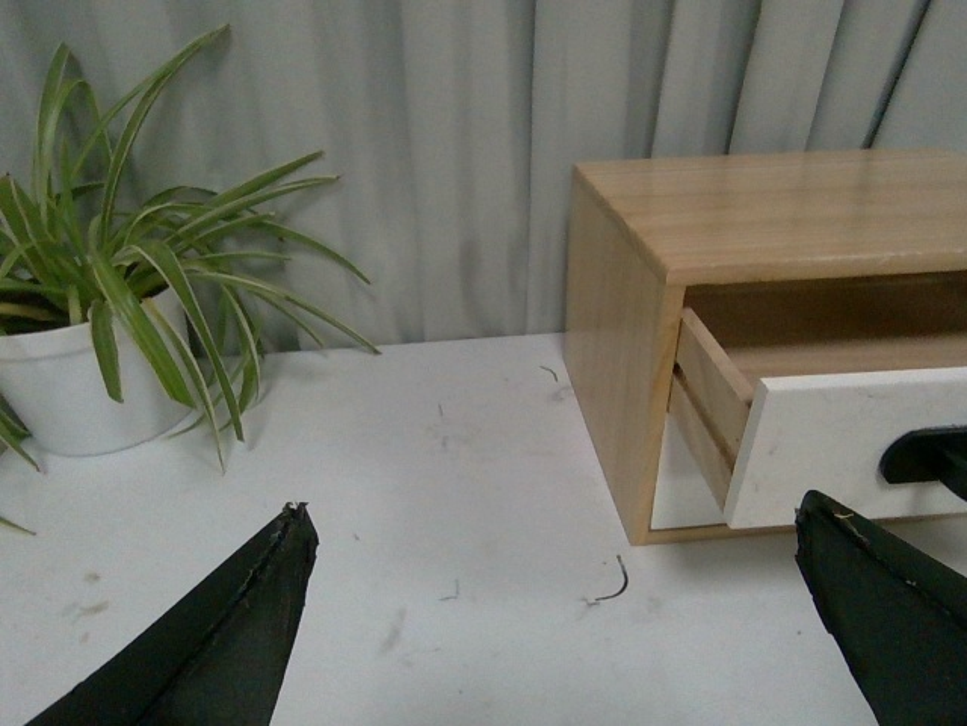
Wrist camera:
measured fingertip distance to the drawer located at <846, 439>	210 millimeters
